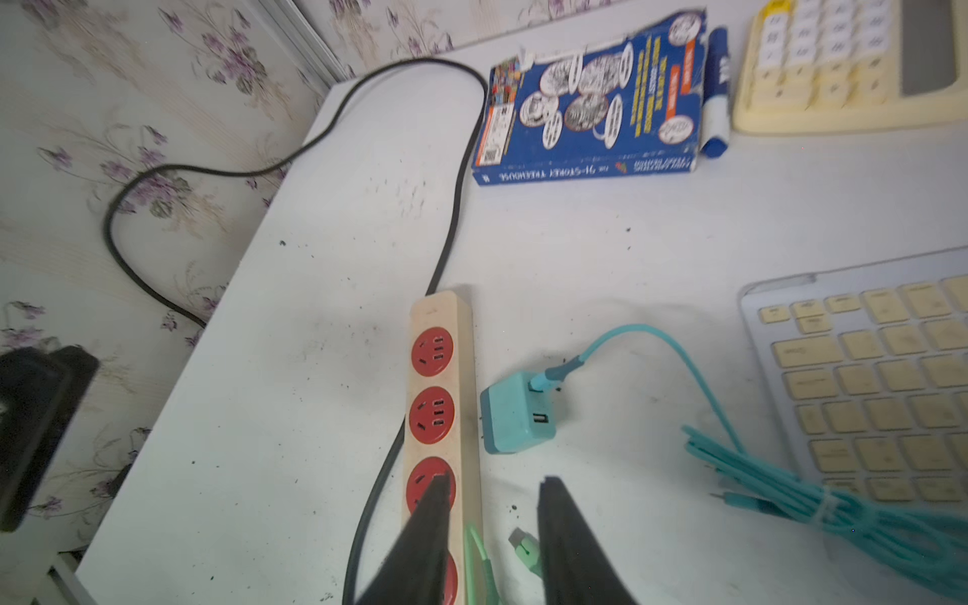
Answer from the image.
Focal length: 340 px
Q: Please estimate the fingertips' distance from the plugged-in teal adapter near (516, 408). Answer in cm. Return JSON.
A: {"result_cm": 12}
